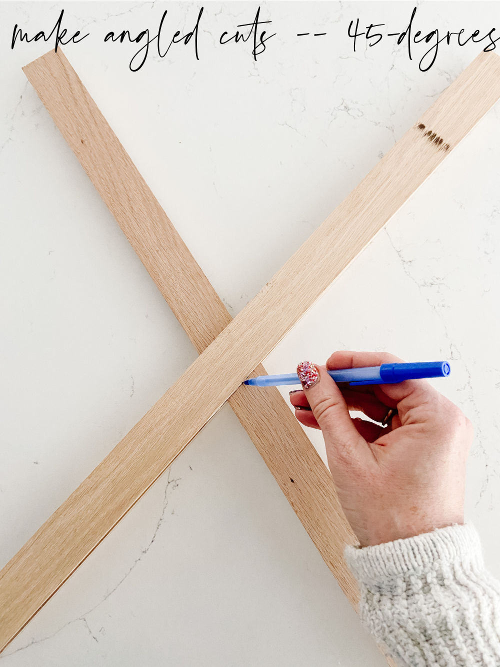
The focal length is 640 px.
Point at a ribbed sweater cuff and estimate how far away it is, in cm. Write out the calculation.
Position in the image: (417, 554)
Opposite edges: (349, 565), (479, 542)
Apparent size = sqrt((479 - 349)**2 + (565 - 542)**2) = 132 px
Actual size ~ 9.4 cm
Distance = focal length * actual size / apparent size = 640 * 9.4 / 132 = 45.6 cm
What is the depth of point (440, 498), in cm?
46.6
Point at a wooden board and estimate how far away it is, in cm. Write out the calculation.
Position in the image: (193, 304)
Opposite edges: (41, 56), (357, 597)
Apparent size = sqrt((357 - 41)**2 + (597 - 56)**2) = 627 px
Actual size ~ 60.3 cm
Distance = focal length * actual size / apparent size = 640 * 60.3 / 627 = 61.6 cm
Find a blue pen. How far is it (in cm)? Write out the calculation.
Position in the image: (363, 374)
Opposite edges: (243, 384), (449, 368)
Apparent size = sqrt((449 - 243)**2 + (384 - 368)**2) = 207 px
Actual size ~ 15.3 cm
Distance = focal length * actual size / apparent size = 640 * 15.3 / 207 = 47.3 cm
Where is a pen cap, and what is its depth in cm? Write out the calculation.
Position in the image: (413, 371)
Opposite edges: (380, 374), (449, 368)
Apparent size = sqrt((449 - 380)**2 + (374 - 368)**2) = 69 px
Actual size ~ 4.9 cm
Distance = focal length * actual size / apparent size = 640 * 4.9 / 69 = 45.4 cm
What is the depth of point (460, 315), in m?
0.64
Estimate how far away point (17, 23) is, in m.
0.69
